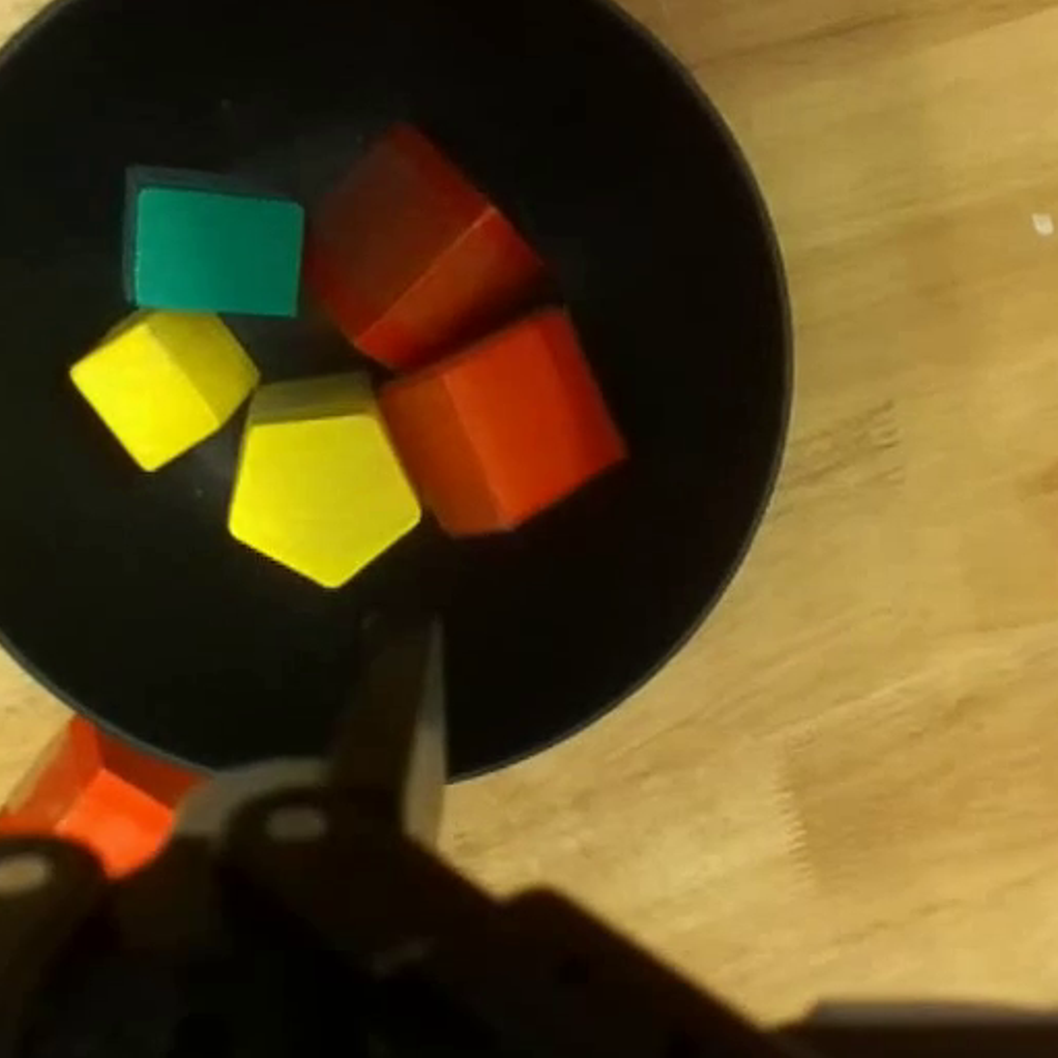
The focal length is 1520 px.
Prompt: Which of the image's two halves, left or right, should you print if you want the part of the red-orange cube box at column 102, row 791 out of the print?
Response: right

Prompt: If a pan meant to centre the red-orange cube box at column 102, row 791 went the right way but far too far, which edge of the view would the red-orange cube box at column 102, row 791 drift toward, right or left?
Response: right

